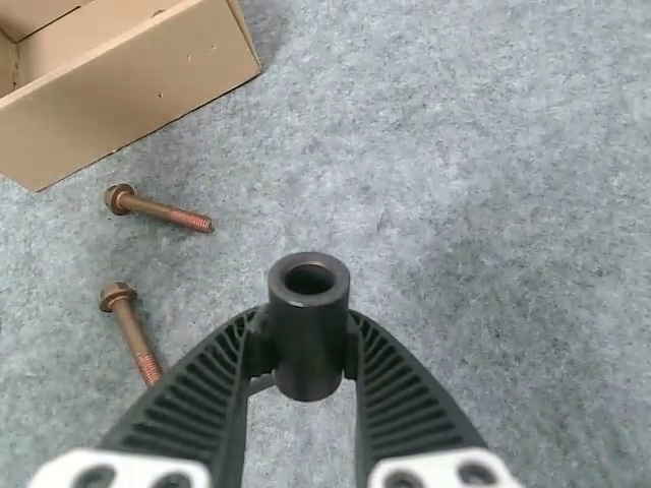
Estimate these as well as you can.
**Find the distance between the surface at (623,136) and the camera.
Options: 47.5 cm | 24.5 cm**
24.5 cm

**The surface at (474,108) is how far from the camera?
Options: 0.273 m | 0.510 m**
0.273 m

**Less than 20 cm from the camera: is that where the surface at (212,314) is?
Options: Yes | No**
No

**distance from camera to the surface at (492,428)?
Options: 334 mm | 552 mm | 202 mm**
202 mm

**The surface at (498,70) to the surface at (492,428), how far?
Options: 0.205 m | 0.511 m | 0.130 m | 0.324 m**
0.205 m

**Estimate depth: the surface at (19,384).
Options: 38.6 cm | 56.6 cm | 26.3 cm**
26.3 cm

